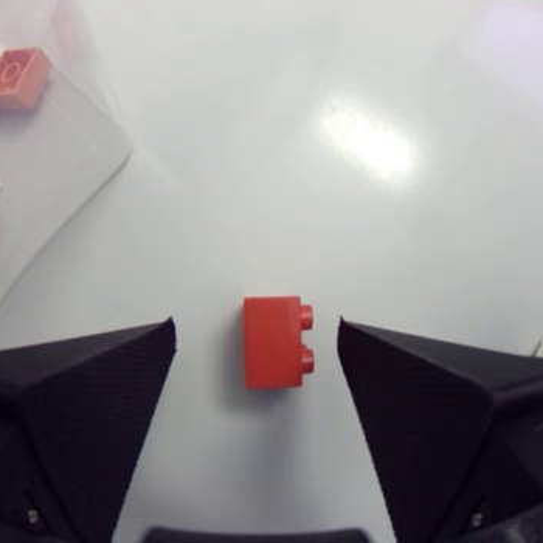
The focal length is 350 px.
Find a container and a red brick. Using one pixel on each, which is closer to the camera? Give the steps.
Container: pixel (69, 124), depth ≈ 16.1 cm
Red brick: pixel (276, 345), depth ≈ 11.3 cm
Depths: 11.3 < 16.1
Closer to the camera: red brick
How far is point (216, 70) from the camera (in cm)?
16.8
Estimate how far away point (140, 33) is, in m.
0.174
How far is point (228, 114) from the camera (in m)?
0.163
